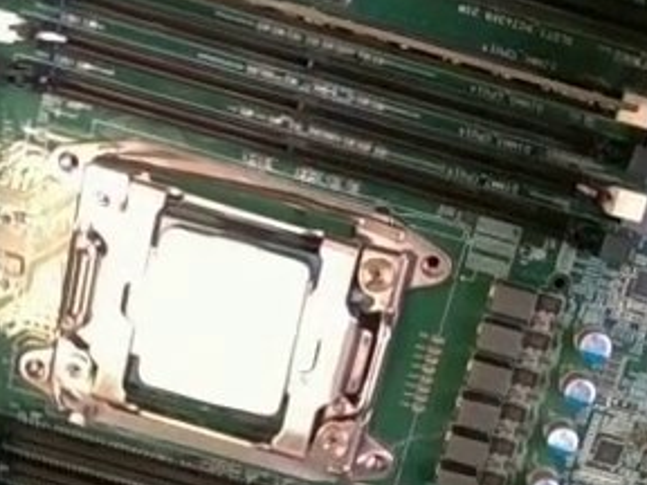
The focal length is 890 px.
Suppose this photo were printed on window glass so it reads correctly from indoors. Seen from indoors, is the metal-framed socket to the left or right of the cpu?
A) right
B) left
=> B
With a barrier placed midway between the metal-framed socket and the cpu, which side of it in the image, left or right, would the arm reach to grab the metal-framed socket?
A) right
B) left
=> B
